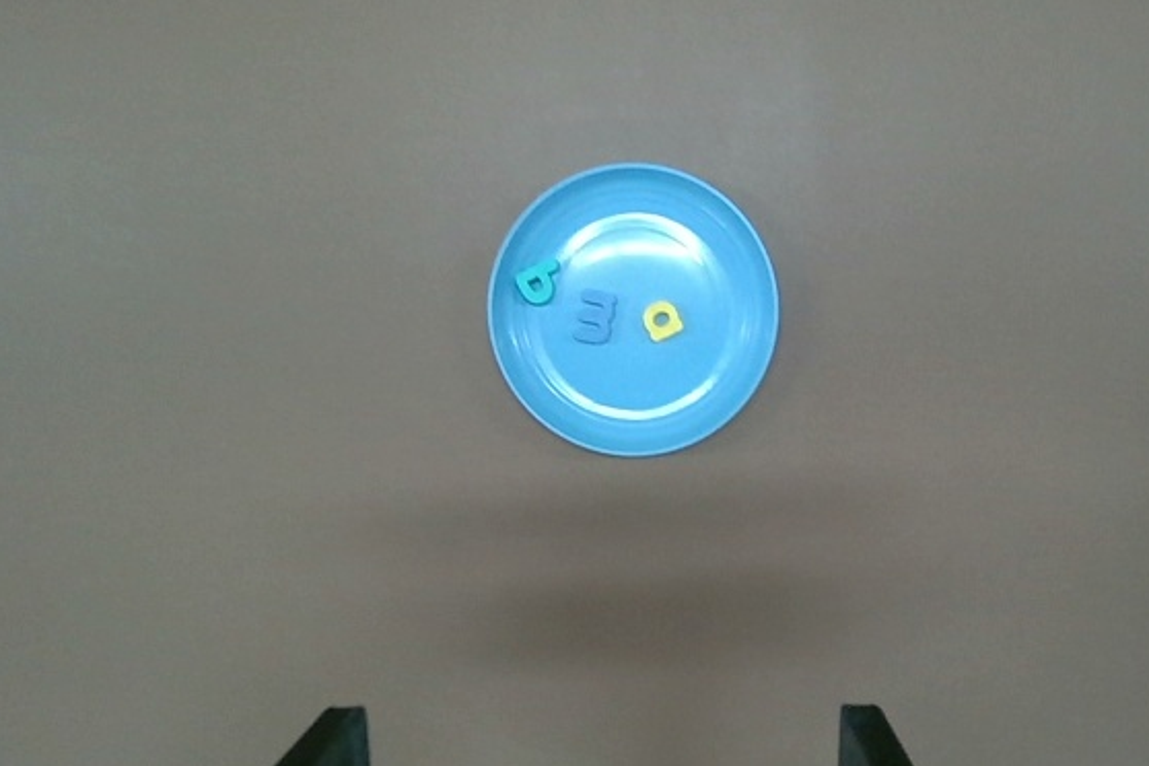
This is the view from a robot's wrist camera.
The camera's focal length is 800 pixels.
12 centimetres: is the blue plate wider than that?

yes

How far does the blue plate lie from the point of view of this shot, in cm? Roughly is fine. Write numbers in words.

fifty-six centimetres

